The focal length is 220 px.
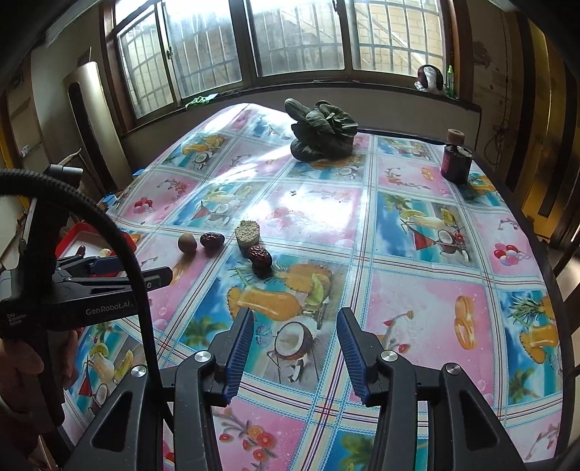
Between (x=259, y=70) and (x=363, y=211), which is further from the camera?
(x=259, y=70)

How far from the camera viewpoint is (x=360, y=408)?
0.409 ft

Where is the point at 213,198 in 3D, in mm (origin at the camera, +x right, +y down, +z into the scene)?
(-127, -96, 338)

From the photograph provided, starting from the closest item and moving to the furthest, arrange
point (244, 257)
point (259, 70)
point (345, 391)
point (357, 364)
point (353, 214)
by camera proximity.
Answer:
1. point (357, 364)
2. point (345, 391)
3. point (244, 257)
4. point (353, 214)
5. point (259, 70)

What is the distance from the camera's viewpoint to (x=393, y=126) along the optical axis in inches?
38.51

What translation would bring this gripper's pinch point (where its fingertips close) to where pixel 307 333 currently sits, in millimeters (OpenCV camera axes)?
(12, 24, 43)

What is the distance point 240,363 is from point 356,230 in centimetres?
20.2

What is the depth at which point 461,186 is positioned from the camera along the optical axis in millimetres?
296

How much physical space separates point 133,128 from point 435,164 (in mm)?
2278

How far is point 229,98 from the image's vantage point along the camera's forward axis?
1.085 meters

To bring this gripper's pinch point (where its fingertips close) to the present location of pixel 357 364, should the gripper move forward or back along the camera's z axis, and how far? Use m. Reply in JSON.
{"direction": "back", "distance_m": 0.051}

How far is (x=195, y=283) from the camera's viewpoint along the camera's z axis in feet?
0.724

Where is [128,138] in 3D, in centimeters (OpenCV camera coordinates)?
(-145.8, -106.4, 139.0)

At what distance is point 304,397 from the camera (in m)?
0.136

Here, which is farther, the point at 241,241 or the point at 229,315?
the point at 241,241

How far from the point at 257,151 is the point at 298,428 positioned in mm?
473

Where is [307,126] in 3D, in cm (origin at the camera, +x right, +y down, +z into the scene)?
(3.0, -25.2, 37.7)

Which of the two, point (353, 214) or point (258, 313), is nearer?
point (258, 313)

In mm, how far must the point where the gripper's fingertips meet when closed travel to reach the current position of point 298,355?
49

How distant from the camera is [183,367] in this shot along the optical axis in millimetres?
66

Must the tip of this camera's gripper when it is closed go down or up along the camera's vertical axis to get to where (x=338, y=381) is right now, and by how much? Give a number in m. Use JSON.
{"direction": "down", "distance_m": 0.053}

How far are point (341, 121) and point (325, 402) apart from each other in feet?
1.566

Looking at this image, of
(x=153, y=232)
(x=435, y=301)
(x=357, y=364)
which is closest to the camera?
(x=357, y=364)

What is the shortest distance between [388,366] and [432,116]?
4.390 ft

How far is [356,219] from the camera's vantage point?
258 millimetres

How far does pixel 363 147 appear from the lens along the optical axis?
16.61 inches

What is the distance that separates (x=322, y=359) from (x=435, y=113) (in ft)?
4.357
